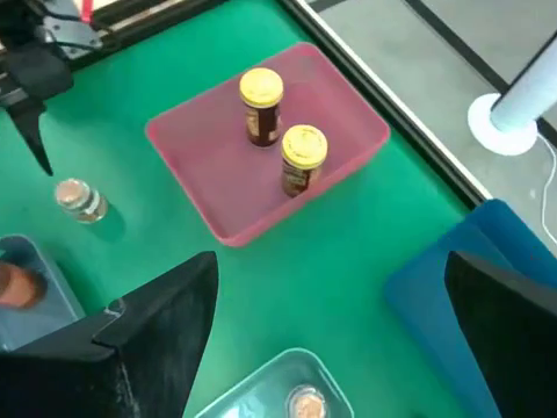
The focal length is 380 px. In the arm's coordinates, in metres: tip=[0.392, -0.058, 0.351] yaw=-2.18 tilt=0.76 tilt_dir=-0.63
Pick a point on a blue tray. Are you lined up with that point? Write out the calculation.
Blue tray: at (429, 290)
Going straight down, the gripper lands at: (307, 343)
Error right in the image: about 0.153 m
Error up in the image: about 0.063 m
Image right, in the arm's axes = (cos(yaw), sin(yaw)) = (cos(-2.18), sin(-2.18)) = (-0.572, -0.820)
Image up, in the arm's axes = (-sin(yaw), cos(yaw)) = (0.820, -0.572)
Move = error right * image right + error up * image up = 0.153 * (-0.572, -0.820) + 0.063 * (0.820, -0.572) = (-0.036, -0.161) m
Goal = tip + move = (0.392, -0.058) + (-0.036, -0.161) = (0.356, -0.219) m
Length of the move = sqrt((-0.036)^2 + (-0.161)^2) = 0.165 m
Lined up (within 0.02 m)? 0.165 >= 0.02, so no
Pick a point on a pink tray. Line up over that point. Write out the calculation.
Pink tray: at (215, 185)
Going straight down, the gripper lands at: (307, 343)
Error right in the image: about -0.124 m
Error up in the image: about 0.199 m
Image right, in the arm's axes = (cos(yaw), sin(yaw)) = (cos(-2.18), sin(-2.18)) = (-0.572, -0.820)
Image up, in the arm's axes = (-sin(yaw), cos(yaw)) = (0.820, -0.572)
Move = error right * image right + error up * image up = -0.124 * (-0.572, -0.820) + 0.199 * (0.820, -0.572) = (0.234, -0.012) m
Goal = tip + move = (0.392, -0.058) + (0.234, -0.012) = (0.626, -0.070) m
Length of the move = sqrt(0.234^2 + (-0.012)^2) = 0.234 m
Lined up to begin with (within 0.02 m)? 0.234 >= 0.02, so no
